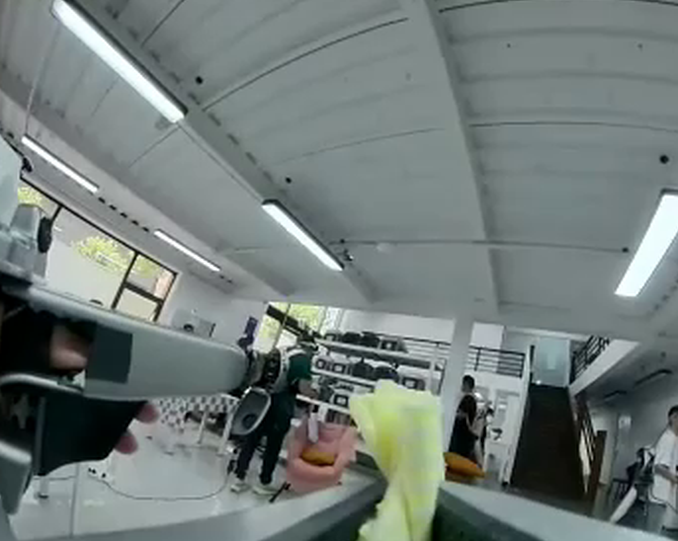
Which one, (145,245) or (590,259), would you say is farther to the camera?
(145,245)

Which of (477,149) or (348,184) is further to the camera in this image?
(348,184)

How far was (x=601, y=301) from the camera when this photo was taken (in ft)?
8.319

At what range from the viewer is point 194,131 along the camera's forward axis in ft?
7.773

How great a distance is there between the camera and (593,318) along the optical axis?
2.783m

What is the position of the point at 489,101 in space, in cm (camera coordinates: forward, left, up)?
(153.7, -80.8, 102.0)

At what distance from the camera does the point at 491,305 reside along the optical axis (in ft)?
11.050

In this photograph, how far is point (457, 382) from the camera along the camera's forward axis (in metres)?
3.322

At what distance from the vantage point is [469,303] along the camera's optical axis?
3.751 metres

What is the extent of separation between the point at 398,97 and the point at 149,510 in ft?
10.129

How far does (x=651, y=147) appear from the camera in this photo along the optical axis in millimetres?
1162

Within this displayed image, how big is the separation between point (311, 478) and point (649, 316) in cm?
416.2

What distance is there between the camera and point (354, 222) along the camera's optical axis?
3.151 metres

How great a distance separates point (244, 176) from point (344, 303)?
8.874 feet

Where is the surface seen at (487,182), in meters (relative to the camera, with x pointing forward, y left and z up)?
(2.048, -1.059, 0.691)

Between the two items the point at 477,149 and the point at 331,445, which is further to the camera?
the point at 331,445

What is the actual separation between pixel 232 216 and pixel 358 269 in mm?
1739

